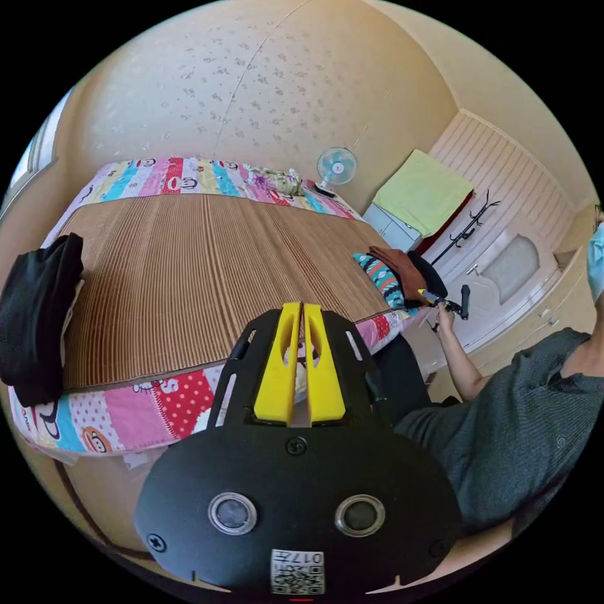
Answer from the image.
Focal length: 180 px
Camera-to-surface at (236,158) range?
It's about 1202 millimetres away.
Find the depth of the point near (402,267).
It's 895 millimetres away.
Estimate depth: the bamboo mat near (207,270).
The camera is 504 millimetres from the bamboo mat near (207,270).
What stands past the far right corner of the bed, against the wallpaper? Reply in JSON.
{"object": "electric fan"}
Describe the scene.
A fisheye view shows a bedroom with patterned wallpaper and a large bed covered by a brown striped mat over colorful bedding. Folded dark fabric lies on the left, and more folded items are stacked on the right. A person in a dark grey top is at the right, holding a device with a yellow tip.
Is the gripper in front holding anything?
No, its yellow jaws don't appear to be holding anything.
